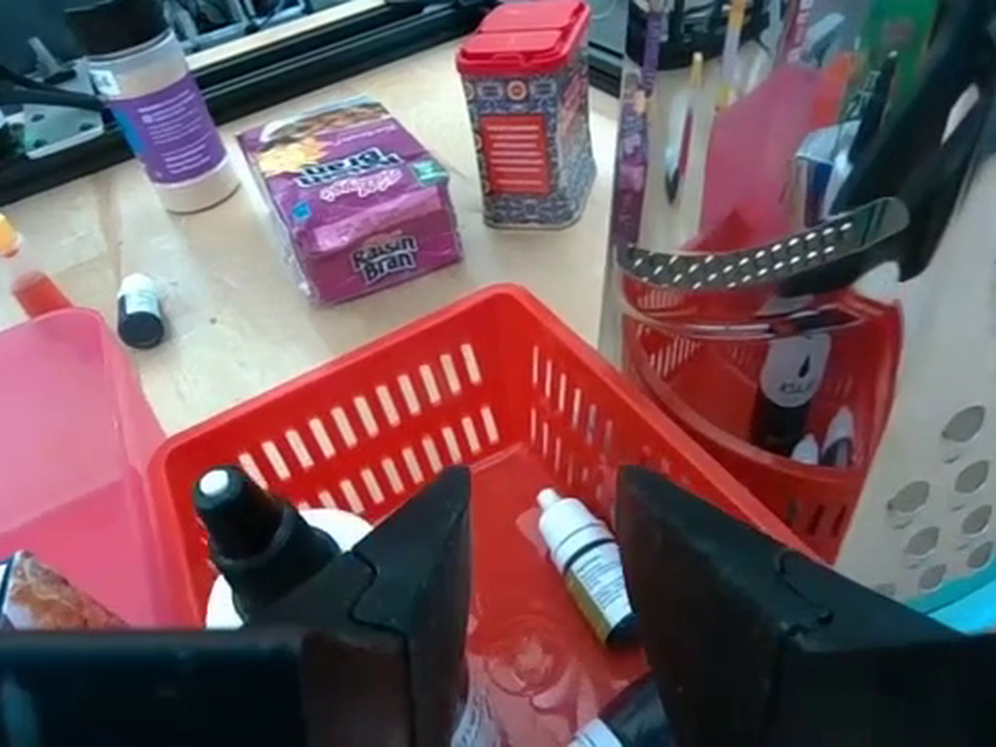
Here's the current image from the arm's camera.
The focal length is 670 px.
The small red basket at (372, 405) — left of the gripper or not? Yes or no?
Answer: yes
